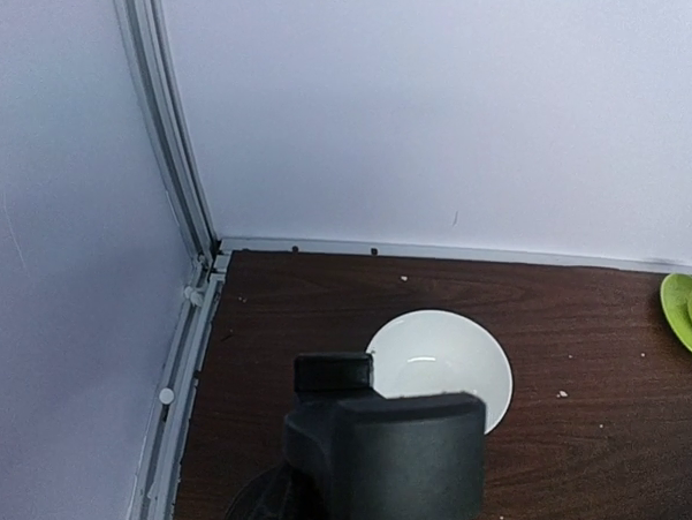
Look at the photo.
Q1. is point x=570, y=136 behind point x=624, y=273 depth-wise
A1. No.

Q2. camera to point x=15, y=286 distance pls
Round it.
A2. 18 centimetres.

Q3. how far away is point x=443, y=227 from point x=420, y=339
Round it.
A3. 18 centimetres.

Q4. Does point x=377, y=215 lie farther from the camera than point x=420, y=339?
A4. Yes.

